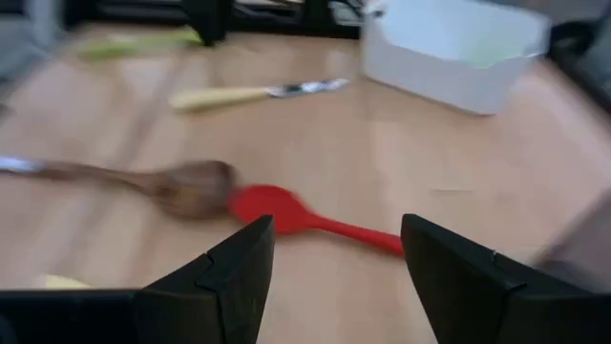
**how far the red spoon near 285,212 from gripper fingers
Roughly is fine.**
It's 14 cm.

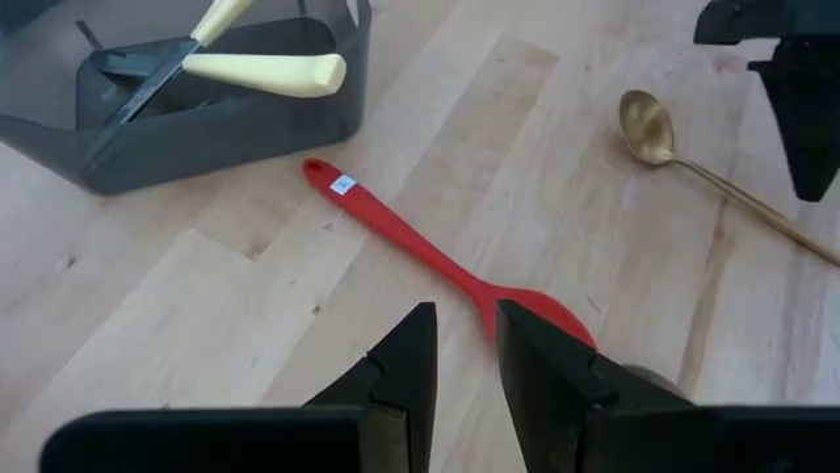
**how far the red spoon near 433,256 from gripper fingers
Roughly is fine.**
It's 13 cm.

